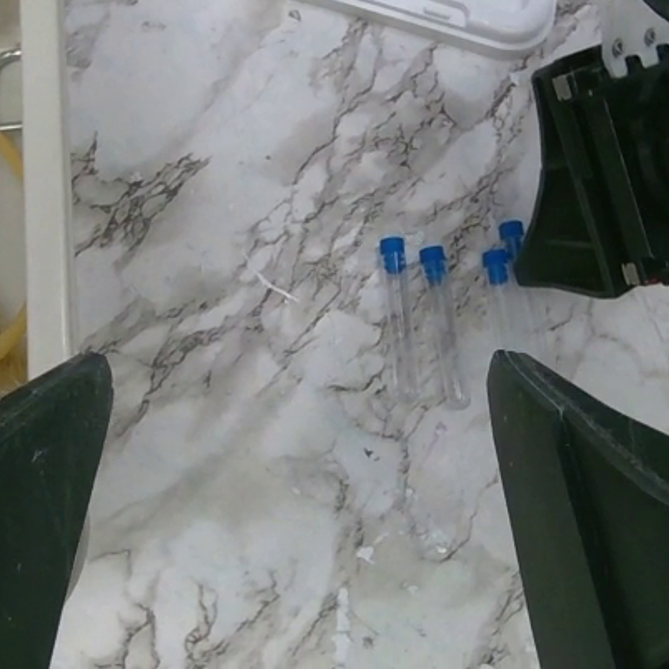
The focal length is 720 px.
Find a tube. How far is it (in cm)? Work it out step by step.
Pixel: (431, 257)
Endpoints: (431, 246), (456, 409)
Size in pixels = √((456 − 431)² + (409 − 246)²) = 165 px
Actual size ≈ 8.4 cm
Distance from the camera = focal length × actual size ÷ size in pixels = 720 × 8.4 ÷ 165 = 36.7 cm
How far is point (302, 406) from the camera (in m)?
0.351
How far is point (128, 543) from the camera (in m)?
0.320
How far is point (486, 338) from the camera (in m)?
0.378
